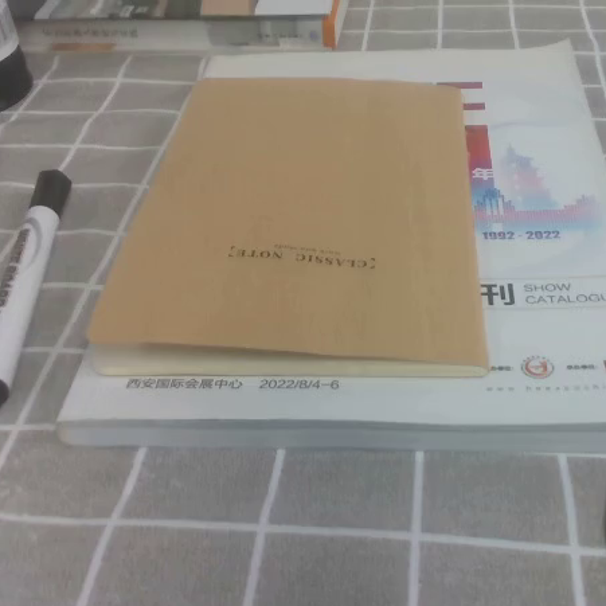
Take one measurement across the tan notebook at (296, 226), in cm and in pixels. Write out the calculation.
Real span ~ 14.0 cm
Endpoints: (132, 224), (473, 229)
Span in the image = sqrt((473 - 132)**2 + (229 - 224)**2) = 341 px
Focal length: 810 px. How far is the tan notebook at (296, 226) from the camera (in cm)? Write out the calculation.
Depth = focal length * real span / span in the image = 810 * 14.0 / 341 = 33.3 cm
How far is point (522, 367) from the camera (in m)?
0.29
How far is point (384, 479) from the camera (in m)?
0.26
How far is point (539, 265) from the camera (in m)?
0.33
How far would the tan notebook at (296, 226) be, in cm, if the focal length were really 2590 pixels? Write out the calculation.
Depth = focal length * real span / span in the image = 2590 * 14.0 / 341 = 106.3 cm
